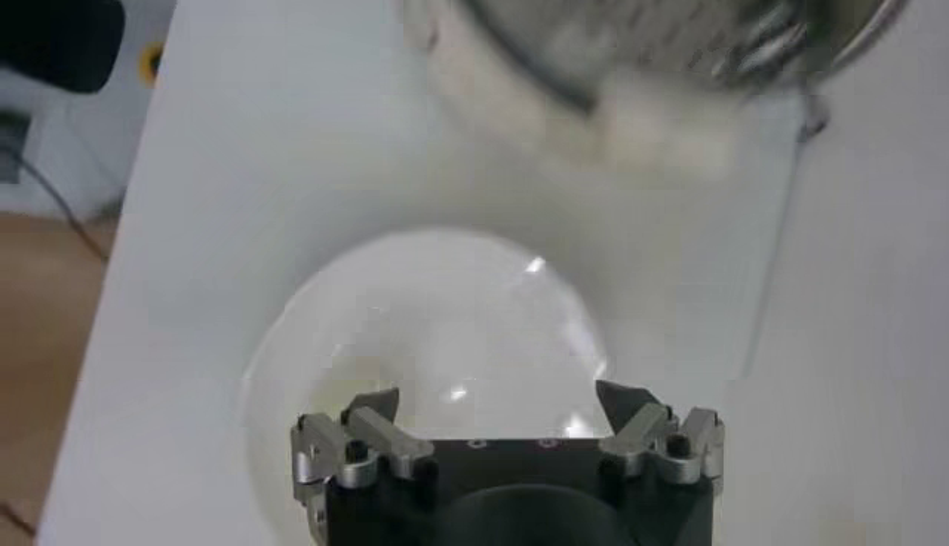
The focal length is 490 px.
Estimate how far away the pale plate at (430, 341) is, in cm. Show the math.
Actual size ≈ 28.8 cm
Edges: (243, 387), (589, 317)
Size in pixels = √((589 - 243)² + (387 - 317)²) = 353 px
Distance from the camera = focal length × actual size / size in pixels = 490 × 28.8 / 353 = 40.0 cm
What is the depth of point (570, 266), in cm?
45.2
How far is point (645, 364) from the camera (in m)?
0.48
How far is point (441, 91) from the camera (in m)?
0.41
